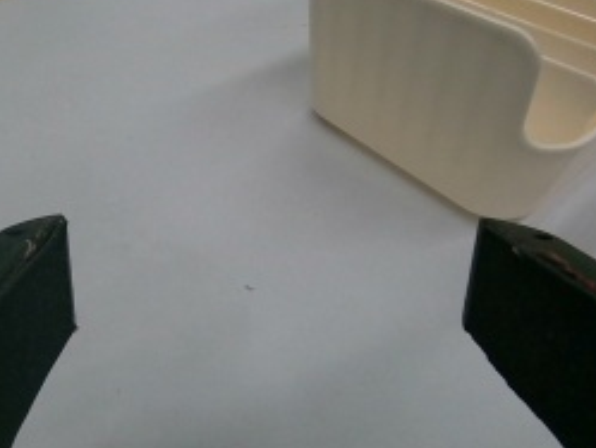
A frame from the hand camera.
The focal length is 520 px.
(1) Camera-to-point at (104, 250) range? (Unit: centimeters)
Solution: 22
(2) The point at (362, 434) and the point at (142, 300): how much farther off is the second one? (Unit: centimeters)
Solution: 3
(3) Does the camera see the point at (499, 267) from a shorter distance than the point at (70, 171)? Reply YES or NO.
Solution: YES
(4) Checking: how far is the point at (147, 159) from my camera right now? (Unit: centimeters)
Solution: 26
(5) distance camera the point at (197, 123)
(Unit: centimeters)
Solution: 29
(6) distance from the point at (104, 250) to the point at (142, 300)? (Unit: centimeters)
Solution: 3
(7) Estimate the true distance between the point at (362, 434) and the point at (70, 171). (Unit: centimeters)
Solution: 18
